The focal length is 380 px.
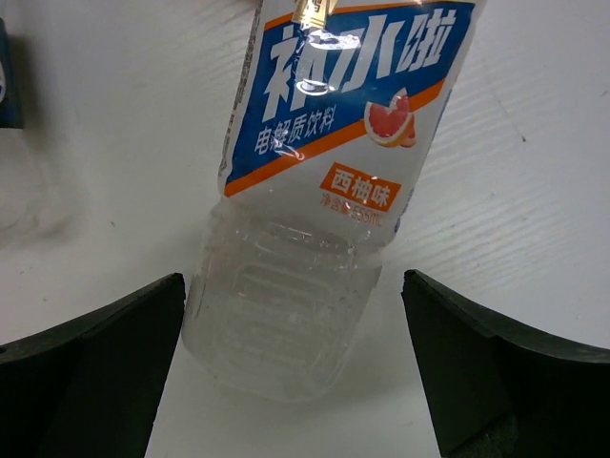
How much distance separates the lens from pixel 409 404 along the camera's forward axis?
20.9 cm

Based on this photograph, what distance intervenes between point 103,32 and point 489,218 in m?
0.189

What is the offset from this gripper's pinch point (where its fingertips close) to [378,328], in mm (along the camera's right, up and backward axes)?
(43, -31, -46)

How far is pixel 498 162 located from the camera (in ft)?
0.553

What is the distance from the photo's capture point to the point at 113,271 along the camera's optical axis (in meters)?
0.189

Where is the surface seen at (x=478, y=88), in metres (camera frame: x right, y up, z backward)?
(0.073, 0.061, -0.159)

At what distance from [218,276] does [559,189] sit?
0.156 m

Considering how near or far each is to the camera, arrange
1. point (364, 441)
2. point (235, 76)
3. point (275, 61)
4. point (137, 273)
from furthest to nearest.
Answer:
1. point (364, 441)
2. point (137, 273)
3. point (235, 76)
4. point (275, 61)

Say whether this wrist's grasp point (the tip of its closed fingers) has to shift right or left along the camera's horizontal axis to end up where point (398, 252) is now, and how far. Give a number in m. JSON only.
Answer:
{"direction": "right", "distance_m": 0.050}

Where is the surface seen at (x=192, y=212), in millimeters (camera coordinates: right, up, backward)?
(-55, 9, -179)

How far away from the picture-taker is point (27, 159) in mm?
173

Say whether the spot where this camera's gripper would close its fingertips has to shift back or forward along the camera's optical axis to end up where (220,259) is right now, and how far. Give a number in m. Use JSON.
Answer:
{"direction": "back", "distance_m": 0.022}

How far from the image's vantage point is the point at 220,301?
0.132 meters

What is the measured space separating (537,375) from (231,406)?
7.38 inches

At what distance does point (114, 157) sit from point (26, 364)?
0.413 feet

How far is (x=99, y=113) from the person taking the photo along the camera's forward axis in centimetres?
16.6

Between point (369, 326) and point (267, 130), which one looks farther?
point (369, 326)

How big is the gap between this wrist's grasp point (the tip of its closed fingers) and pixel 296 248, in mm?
31

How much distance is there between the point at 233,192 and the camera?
11.5cm

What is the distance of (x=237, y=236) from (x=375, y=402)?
142mm

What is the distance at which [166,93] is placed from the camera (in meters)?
0.163

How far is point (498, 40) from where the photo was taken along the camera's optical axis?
0.154 m

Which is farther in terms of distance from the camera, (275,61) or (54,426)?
(275,61)

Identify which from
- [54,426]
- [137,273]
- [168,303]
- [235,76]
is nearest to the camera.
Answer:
[54,426]

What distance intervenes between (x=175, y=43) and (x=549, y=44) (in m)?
0.155

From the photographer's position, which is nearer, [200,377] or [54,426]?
[54,426]

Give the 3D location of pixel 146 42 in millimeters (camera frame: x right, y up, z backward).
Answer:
(-68, 80, -157)
